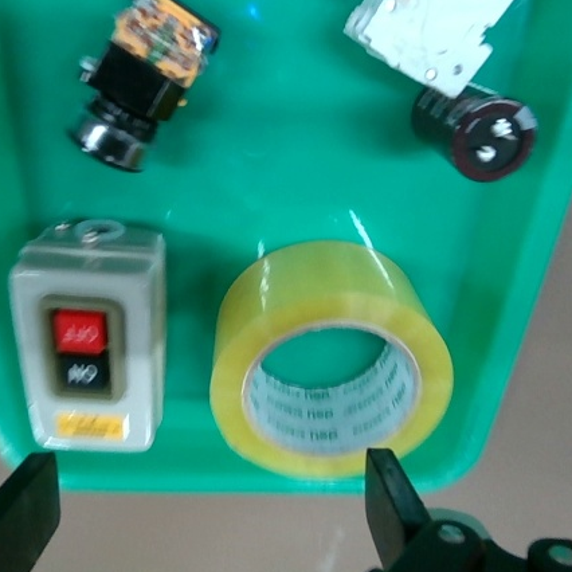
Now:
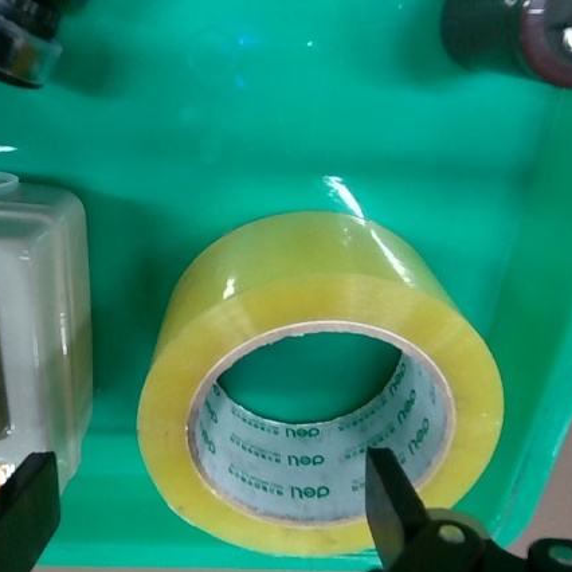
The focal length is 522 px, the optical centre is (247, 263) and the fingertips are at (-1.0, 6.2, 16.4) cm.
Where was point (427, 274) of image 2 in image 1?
[405, 285]
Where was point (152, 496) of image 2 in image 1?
[210, 441]
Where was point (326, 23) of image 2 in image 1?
[333, 117]
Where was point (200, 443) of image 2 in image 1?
[249, 404]
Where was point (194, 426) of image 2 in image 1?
[245, 393]
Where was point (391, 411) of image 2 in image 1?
[381, 379]
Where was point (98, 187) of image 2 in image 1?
[173, 226]
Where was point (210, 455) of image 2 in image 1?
[255, 411]
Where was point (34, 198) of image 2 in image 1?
[137, 239]
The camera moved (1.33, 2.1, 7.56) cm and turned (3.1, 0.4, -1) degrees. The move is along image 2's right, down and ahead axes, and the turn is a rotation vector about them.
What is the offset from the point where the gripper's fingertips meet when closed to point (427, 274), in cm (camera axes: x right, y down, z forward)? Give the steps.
In image 1: (405, 285)
Lens distortion: small
With the camera's turn undone = (405, 285) rotated by (-3.1, -0.4, 1) degrees = (401, 316)
Shift in y = 316 - 274 = 42 px
Pixels from centre = 316 - 263 = 53 px
Depth = (focal length · move down - pixels from centre · move ahead) / shift = (522 · 2.1 - 53 · 7.56) / 42 = (1096.2 - 400.68) / 42 = 695.52 / 42 = 16.6 cm
Right of the camera = (x - centre x) · depth / focal length = (427 - 247) · 16.6 / 522 = 5.7 cm
Down from the camera = (y - centre y) · depth / focal length = (274 - 263) · 16.6 / 522 = 0.3 cm
Offset = (right, down, depth) - fingertips = (5.7, 0.3, 16.6) - (-1.0, 6.2, 16.4) = (6.7, -5.9, 0.2) cm
If I closed now, would that point be between the fingertips? no
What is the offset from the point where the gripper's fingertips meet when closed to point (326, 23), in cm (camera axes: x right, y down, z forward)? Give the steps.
In image 1: (333, 117)
Lens distortion: small
With the camera's turn undone = (333, 117) rotated by (-3.1, -0.4, 1) degrees = (330, 149)
Shift in y = 149 - 23 = 126 px
Pixels from centre = 149 - 263 = -114 px
Depth = (focal length · move down - pixels from centre · move ahead) / shift = (522 · 2.1 - (-114) · 7.56) / 126 = (1096.2 - (-861.84)) / 126 = 1958.04 / 126 = 15.5 cm
Right of the camera = (x - centre x) · depth / focal length = (326 - 247) · 15.5 / 522 = 2.3 cm
Down from the camera = (y - centre y) · depth / focal length = (23 - 263) · 15.5 / 522 = -7.1 cm
Offset = (right, down, depth) - fingertips = (2.3, -7.1, 15.5) - (-1.0, 6.2, 16.4) = (3.3, -13.3, -0.9) cm
If I closed now, would that point be between the fingertips? no
